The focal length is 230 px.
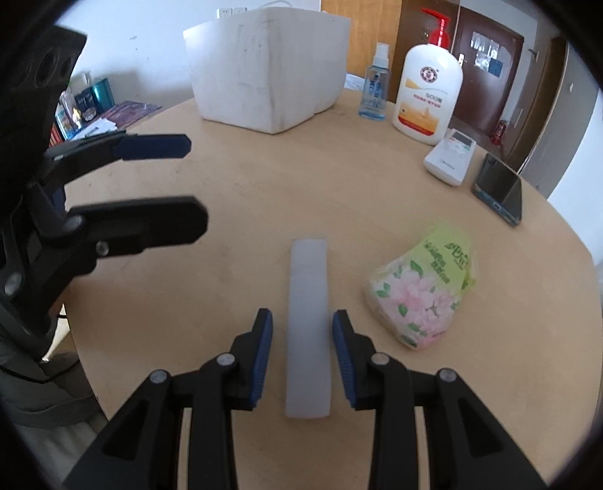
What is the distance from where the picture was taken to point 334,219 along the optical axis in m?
0.175

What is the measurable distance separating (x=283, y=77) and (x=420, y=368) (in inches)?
11.20

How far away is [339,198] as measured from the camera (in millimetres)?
188

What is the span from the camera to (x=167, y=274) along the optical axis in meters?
0.144

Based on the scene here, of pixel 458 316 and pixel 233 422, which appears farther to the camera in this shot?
pixel 458 316

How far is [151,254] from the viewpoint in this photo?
0.152 metres

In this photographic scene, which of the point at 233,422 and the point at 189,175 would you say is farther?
the point at 189,175

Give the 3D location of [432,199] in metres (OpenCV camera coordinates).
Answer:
(0.127, -0.056, 0.195)

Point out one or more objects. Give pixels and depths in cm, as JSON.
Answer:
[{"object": "white foam strip", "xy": [308, 302], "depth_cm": 13.0}, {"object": "tissue pack", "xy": [426, 290], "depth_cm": 11.4}, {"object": "tabletop", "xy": [302, 181], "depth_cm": 20.0}]

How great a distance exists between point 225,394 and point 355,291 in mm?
100

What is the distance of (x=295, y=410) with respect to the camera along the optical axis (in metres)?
0.098

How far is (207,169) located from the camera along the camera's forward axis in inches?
8.37

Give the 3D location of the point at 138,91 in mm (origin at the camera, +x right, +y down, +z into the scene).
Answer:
(-720, -728, 617)

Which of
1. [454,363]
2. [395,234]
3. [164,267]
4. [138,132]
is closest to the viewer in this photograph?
[454,363]

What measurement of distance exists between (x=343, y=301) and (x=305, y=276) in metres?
0.027

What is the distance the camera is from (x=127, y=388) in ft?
0.315

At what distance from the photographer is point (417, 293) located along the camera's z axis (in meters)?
0.113

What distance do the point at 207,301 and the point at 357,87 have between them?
4.954 ft
